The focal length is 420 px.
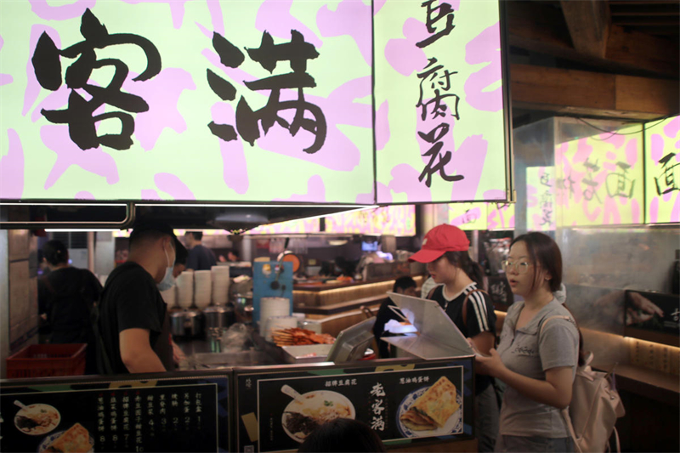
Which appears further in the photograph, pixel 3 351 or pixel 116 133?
pixel 3 351

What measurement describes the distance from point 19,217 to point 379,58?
1867mm

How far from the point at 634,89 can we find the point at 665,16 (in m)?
0.73

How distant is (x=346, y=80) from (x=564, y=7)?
2.82 metres

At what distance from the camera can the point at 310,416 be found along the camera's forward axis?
152 cm

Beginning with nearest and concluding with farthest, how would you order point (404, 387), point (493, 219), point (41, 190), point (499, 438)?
point (41, 190), point (404, 387), point (499, 438), point (493, 219)

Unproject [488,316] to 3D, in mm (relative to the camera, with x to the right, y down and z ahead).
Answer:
(898, 545, 2533)

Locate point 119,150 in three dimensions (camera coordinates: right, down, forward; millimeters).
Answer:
(-680, -236, 1290)

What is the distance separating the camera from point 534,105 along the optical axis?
13.6 feet

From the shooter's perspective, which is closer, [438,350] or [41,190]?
[41,190]

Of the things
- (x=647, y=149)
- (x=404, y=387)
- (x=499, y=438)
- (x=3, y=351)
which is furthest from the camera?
(x=647, y=149)

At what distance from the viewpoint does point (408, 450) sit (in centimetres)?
160

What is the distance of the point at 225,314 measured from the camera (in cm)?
504

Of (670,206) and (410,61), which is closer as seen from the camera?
(410,61)

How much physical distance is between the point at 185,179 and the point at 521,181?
3953 millimetres

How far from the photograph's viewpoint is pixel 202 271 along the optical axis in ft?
18.3

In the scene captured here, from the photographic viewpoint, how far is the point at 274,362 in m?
3.08

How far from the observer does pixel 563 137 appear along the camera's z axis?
4.29m

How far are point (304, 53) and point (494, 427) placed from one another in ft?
7.85

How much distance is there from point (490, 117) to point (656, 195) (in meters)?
3.39

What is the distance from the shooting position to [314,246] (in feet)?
47.6

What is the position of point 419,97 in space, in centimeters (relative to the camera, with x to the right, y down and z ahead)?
(34, -55, 180)

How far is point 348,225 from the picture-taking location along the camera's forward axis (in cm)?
821
